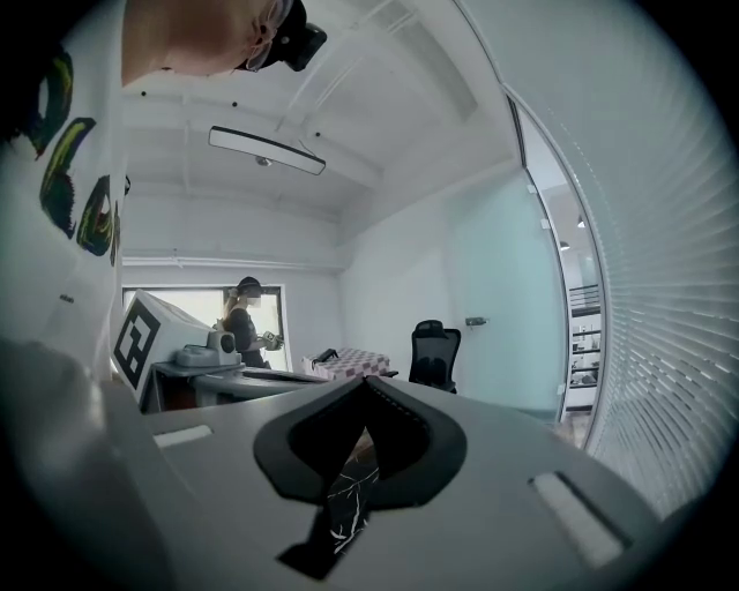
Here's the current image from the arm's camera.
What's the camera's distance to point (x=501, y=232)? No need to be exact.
Around 1.3 metres.
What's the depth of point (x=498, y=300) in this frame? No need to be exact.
Around 1.4 metres.
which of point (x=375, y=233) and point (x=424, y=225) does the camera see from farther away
Point (x=375, y=233).
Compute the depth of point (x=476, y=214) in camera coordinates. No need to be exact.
Around 1.5 metres.
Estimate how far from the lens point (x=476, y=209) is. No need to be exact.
Around 1.5 metres.
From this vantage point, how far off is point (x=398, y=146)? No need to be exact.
Around 2.1 metres.
